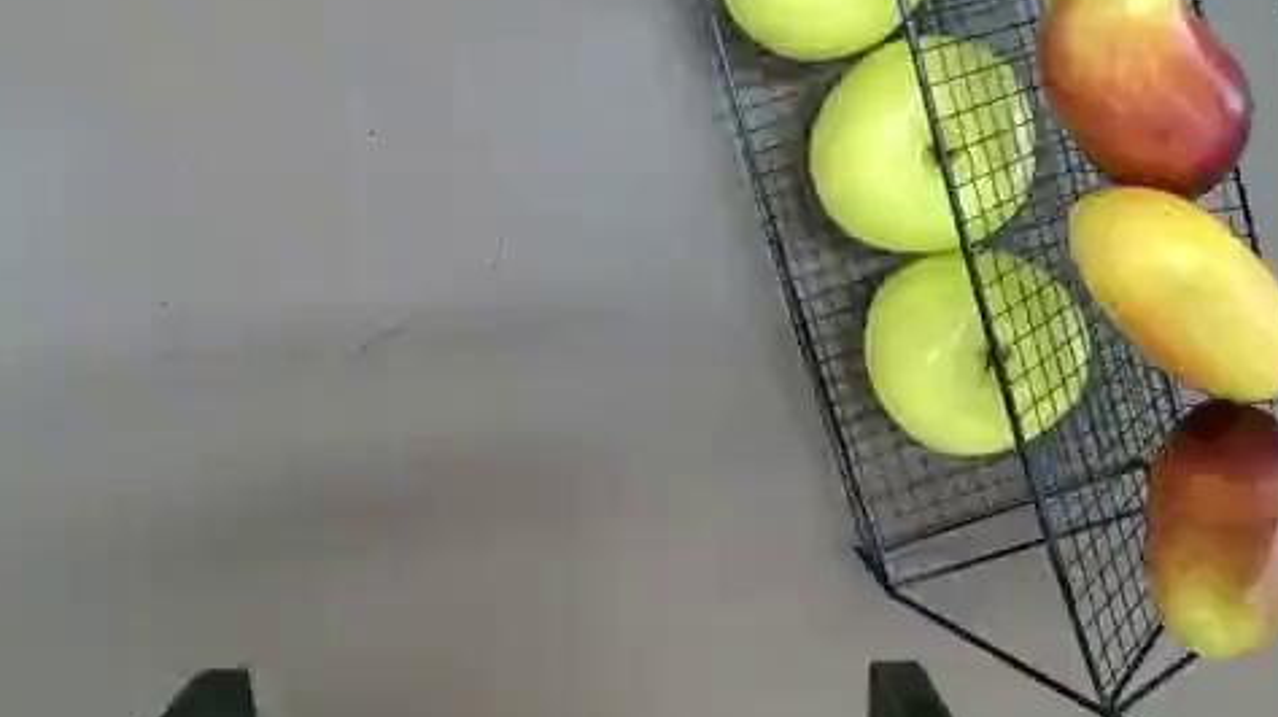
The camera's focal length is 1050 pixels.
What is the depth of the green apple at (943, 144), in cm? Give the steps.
Actual size ≈ 10.7 cm
Edge pixels: (810, 144), (1033, 144)
Size in pixels = 1033 − 810 = 223 px
Distance from the camera = focal length × actual size / size in pixels = 1050 × 10.7 / 223 = 50.4 cm
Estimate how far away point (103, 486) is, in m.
0.605
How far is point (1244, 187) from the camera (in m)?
0.548
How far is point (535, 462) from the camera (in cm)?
61.1
